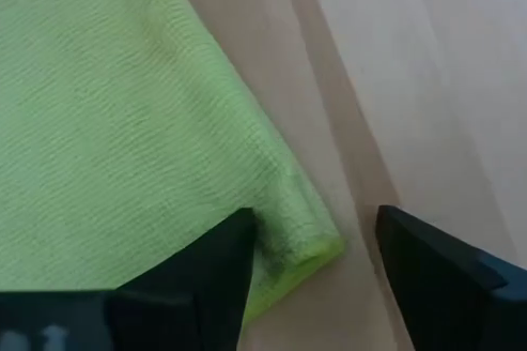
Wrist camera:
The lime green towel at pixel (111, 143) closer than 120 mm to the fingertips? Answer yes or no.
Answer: yes
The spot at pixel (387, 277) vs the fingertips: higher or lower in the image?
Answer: lower
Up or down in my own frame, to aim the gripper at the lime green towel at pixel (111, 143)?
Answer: up
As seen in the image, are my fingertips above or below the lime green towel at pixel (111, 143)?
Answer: below
